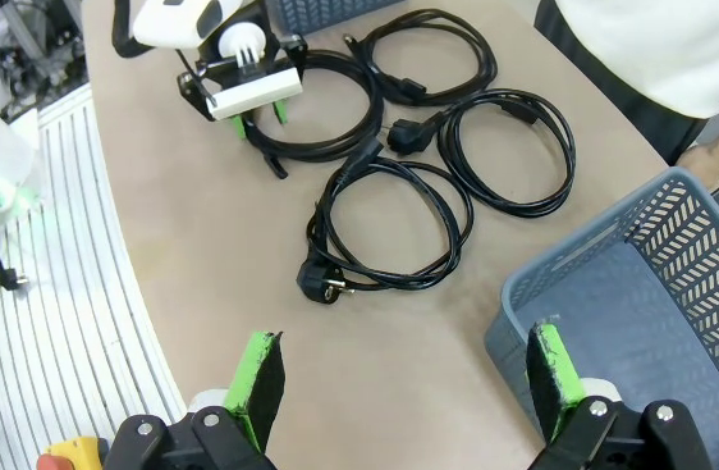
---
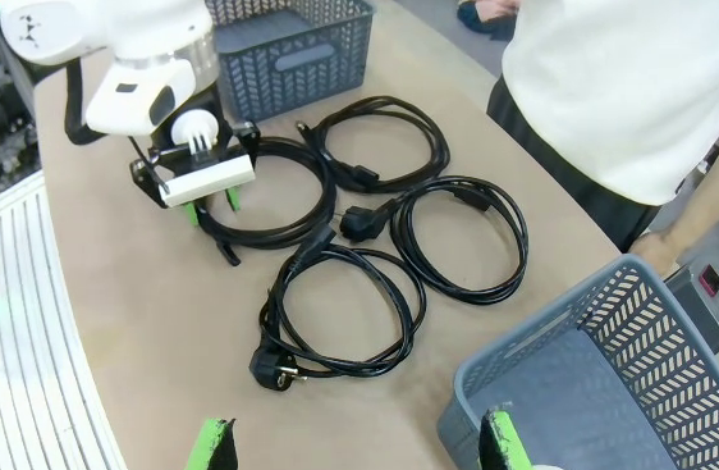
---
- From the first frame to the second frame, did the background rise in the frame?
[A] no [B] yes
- A
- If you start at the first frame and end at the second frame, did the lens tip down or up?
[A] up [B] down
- A
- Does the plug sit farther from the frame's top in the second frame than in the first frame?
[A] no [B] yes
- B
